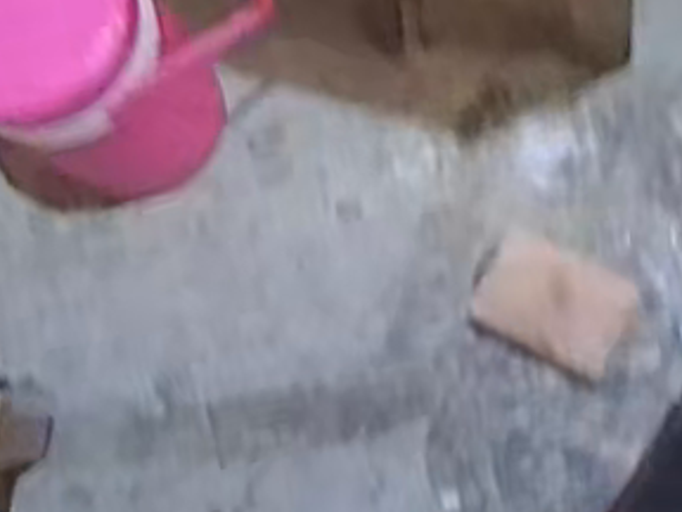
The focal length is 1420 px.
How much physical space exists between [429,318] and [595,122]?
0.513ft

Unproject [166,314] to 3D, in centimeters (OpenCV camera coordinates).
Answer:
(-10.4, 3.6, 89.1)

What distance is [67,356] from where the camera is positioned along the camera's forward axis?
2.958 ft

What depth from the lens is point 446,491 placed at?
837 millimetres

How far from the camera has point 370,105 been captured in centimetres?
88.9

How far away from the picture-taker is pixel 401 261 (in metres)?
0.864

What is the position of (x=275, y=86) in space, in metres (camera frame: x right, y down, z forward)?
(-0.038, -0.105, 0.904)

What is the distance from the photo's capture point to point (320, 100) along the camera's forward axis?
35.24 inches

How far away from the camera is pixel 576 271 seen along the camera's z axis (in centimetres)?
79.8

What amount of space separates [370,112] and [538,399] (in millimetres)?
206

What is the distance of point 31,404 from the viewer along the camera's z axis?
0.899 metres

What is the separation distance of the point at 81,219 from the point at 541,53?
299mm

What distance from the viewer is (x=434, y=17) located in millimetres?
883

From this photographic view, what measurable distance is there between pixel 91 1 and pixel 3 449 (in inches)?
12.51

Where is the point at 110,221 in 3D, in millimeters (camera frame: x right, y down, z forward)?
(-138, -20, 901)

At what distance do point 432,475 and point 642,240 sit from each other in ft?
0.616

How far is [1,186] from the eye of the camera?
0.922 metres
